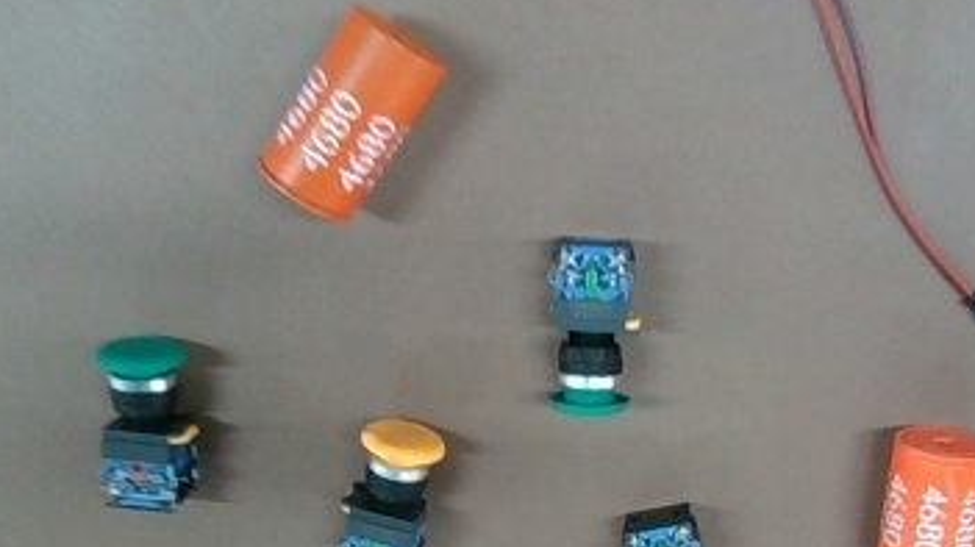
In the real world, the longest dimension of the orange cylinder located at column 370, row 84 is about 3.2 inches.
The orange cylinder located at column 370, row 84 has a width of 1.7 inches.
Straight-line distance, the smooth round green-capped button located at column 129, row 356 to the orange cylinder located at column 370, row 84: 6.8 inches.
